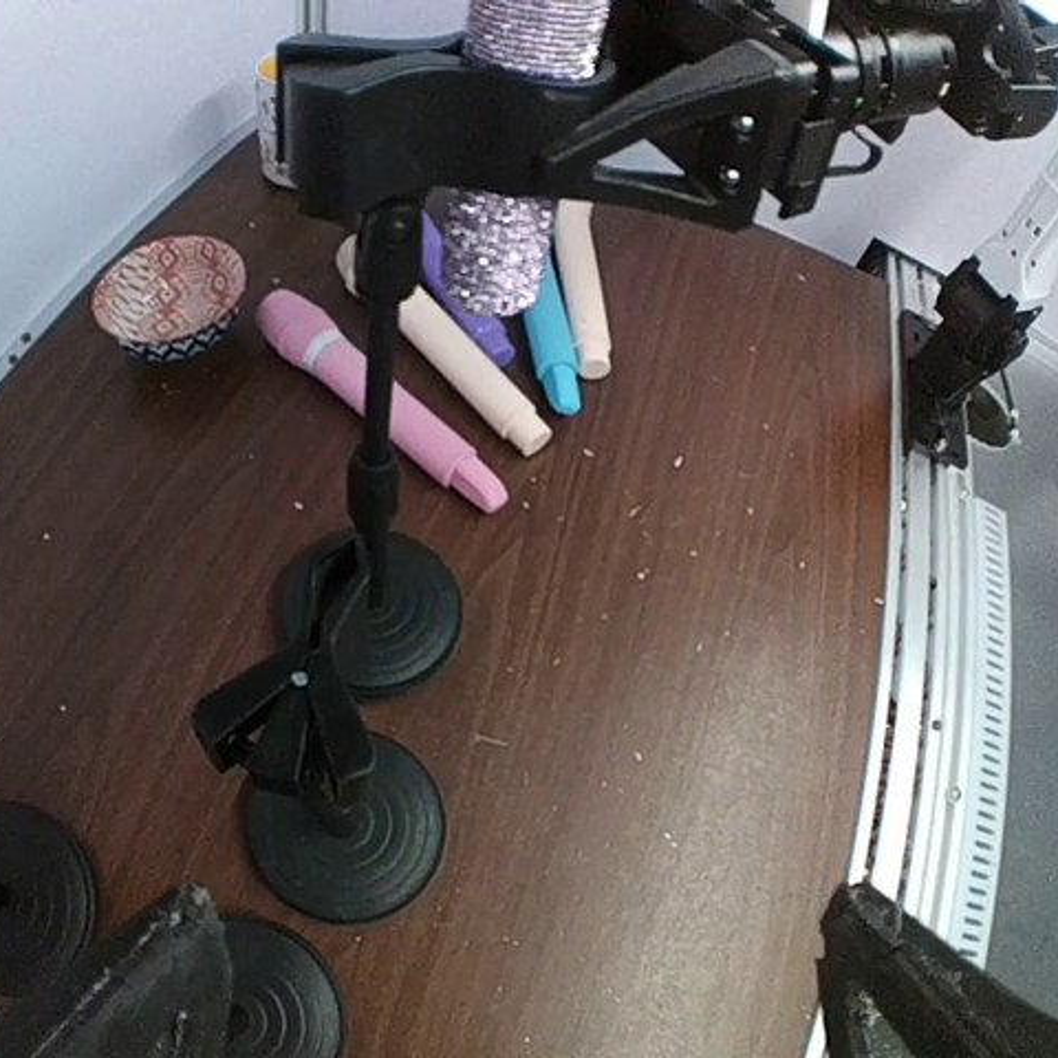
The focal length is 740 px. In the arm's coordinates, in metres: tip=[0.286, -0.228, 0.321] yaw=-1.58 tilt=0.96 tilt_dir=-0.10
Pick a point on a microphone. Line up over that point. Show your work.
Microphone: pixel (538, 38)
Going straight down, the gripper lands at: (452, 940)
Offset right in the picture ≈ 0.000 m
Offset up in the picture ≈ 0.200 m
Picture right, in the arm's axes = (cos(yaw), sin(yaw)) = (cos(-1.58), sin(-1.58)) = (-0.009, -1.000)
Picture up, in the arm's axes = (-sin(yaw), cos(yaw)) = (1.000, -0.009)
Move = offset right × picture right + offset up × picture up = 0.000 × (-0.009, -1.000) + 0.200 × (1.000, -0.009) = (0.200, -0.002) m
Goal = tip + move = (0.286, -0.228) + (0.200, -0.002) = (0.486, -0.230) m
Length of the move = √(0.200² + (-0.002)²) = 0.200 m
Lined up before moving (within 0.02 m)? 0.200 ≥ 0.02, so no
